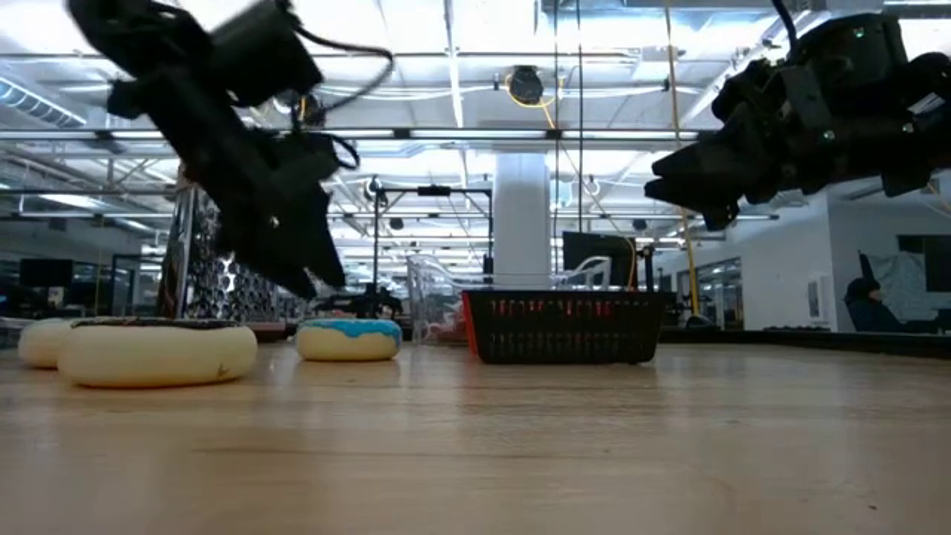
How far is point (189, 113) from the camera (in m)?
0.361
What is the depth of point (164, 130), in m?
0.367
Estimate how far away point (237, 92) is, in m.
0.381
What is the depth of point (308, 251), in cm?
37.3
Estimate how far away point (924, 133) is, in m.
0.391
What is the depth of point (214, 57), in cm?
36.0
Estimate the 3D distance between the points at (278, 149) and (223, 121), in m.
0.043
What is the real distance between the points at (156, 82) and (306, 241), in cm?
15.6
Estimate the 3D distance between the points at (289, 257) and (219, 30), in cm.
19.2
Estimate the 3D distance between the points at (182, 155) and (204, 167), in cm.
2.1
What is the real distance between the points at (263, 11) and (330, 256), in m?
0.193
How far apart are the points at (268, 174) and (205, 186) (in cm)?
9.5
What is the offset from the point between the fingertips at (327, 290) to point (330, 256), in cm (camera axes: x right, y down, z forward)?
1.3, -2.9, -3.6
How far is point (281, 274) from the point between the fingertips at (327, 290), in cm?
4.9
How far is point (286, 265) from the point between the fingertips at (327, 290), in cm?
5.2
